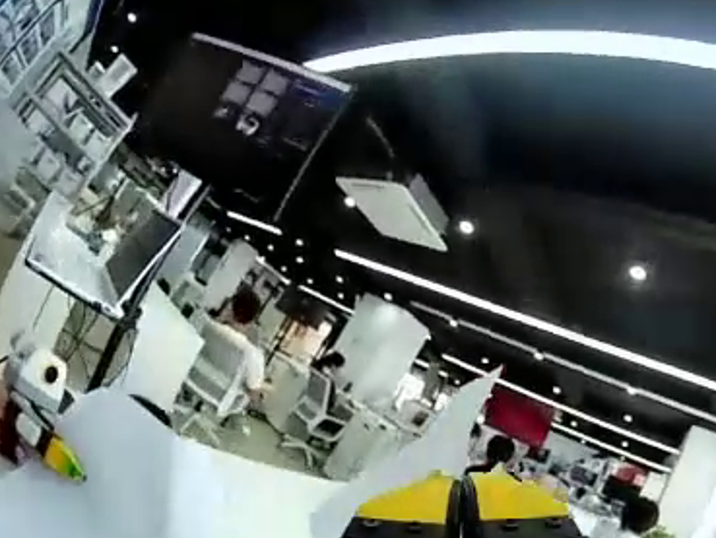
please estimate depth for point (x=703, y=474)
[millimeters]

3277 millimeters.

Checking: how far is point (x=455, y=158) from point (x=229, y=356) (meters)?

roughly 2.204 meters

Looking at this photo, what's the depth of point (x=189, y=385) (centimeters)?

Depth: 261.4 centimeters.

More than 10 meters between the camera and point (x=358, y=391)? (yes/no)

no

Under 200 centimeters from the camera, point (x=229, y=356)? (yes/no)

no

